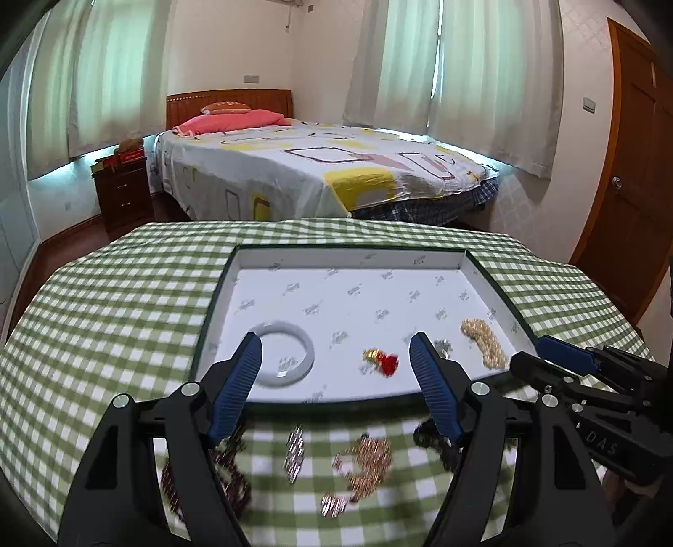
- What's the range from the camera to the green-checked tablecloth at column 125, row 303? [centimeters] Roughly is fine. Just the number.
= 25
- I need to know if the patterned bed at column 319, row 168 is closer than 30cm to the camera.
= no
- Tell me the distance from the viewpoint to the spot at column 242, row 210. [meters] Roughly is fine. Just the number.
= 0.73
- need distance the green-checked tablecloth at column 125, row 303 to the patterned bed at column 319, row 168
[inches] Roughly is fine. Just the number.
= 18
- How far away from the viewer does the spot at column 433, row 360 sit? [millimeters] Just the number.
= 90
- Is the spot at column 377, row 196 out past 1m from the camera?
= no
